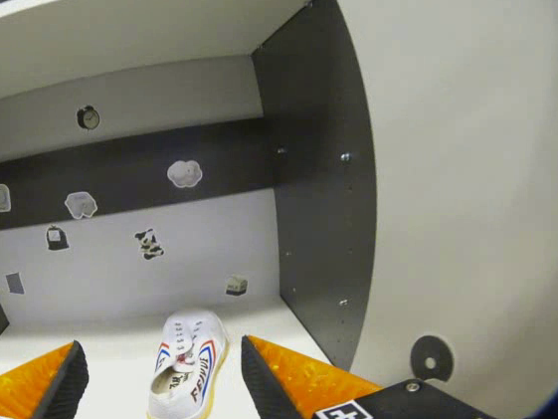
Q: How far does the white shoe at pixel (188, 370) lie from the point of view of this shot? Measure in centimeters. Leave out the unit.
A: 30.5
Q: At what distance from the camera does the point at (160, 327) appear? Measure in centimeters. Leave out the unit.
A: 45.4
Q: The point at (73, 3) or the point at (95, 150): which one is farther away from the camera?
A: point at (95, 150)
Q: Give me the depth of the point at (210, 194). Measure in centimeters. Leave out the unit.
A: 47.6
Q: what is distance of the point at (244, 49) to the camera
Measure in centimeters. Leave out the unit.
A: 40.8
